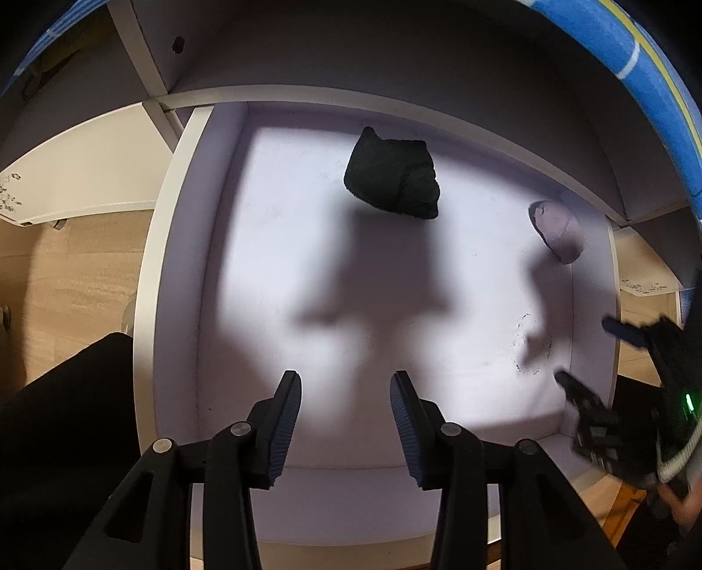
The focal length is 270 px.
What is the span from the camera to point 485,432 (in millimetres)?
218

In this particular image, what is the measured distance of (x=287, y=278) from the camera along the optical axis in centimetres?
20.7

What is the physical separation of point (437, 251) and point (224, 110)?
219mm

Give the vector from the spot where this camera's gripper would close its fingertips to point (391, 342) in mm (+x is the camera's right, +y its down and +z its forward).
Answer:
(37, -5, 83)

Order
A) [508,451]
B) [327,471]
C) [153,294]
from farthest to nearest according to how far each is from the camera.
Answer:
[327,471]
[153,294]
[508,451]

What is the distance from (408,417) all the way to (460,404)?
16.7 cm

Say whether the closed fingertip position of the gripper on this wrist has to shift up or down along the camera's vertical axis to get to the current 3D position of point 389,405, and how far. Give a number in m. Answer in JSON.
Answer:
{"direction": "down", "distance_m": 0.046}

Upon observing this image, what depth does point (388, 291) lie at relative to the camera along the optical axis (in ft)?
0.715

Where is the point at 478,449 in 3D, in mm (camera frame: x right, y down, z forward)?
(37, 41, 62)

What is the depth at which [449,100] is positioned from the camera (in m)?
0.137

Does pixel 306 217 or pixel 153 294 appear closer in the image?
pixel 153 294

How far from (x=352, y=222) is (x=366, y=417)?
0.530 ft

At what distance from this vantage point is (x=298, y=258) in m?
0.210

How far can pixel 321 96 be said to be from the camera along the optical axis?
133 millimetres

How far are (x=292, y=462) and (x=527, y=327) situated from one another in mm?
263

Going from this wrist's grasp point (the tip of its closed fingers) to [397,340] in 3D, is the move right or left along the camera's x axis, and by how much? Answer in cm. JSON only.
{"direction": "right", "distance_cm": 4.2}

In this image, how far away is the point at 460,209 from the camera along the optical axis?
0.790ft

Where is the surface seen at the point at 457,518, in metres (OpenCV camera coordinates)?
(0.024, 0.046, 0.041)

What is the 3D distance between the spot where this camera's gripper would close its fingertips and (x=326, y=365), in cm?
7.5

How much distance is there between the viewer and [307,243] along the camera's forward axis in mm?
212

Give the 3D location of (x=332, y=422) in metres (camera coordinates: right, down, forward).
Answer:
(-0.010, 0.092, 0.198)

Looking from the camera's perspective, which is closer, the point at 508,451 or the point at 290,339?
the point at 508,451

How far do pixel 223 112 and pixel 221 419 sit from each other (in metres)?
0.244

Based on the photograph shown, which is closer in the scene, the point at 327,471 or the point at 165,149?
the point at 165,149

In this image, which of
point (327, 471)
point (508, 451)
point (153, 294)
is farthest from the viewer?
point (327, 471)

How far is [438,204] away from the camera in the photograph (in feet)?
0.779

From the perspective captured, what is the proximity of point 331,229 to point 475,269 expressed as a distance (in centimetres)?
14.1
